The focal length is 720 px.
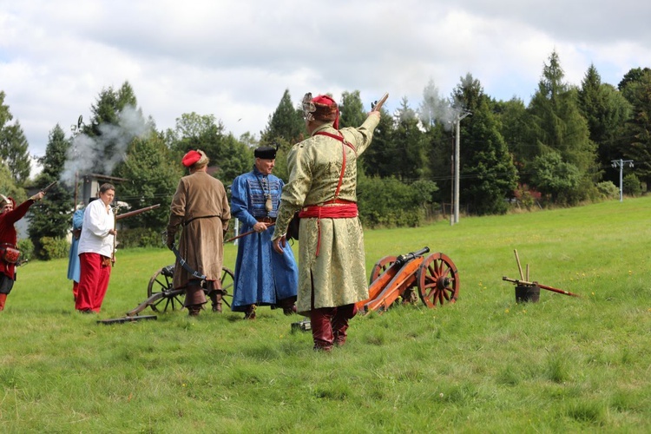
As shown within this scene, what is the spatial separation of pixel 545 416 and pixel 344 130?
3.15 m

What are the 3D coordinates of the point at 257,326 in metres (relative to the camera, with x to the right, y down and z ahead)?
(-0.74, 1.19, 7.80)

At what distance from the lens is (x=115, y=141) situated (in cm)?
4803

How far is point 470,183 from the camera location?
2174 inches

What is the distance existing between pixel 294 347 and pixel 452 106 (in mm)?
56476

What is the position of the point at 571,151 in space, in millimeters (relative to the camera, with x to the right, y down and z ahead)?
(19445, -5179, 57062)

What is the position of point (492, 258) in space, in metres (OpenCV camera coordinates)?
(3.60, 0.89, 15.55)

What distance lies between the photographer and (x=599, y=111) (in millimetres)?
62781

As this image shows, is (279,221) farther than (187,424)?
Yes

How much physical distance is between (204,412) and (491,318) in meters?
3.64

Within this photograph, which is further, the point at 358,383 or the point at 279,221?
the point at 279,221

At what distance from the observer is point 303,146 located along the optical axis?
5.70 meters

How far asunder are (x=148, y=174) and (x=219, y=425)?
44.4 m

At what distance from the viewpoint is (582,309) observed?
7.02 meters

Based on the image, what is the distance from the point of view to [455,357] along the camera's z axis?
5184mm

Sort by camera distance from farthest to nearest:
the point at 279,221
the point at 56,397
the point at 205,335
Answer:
the point at 205,335 > the point at 279,221 > the point at 56,397

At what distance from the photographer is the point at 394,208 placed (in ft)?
163

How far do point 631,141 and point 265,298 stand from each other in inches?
2241

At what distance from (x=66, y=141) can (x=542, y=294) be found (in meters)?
42.6

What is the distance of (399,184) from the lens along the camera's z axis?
5059 centimetres

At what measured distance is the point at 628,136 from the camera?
59.2 meters

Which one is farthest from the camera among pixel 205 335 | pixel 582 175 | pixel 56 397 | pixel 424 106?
pixel 424 106

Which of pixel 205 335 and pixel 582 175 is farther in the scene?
pixel 582 175
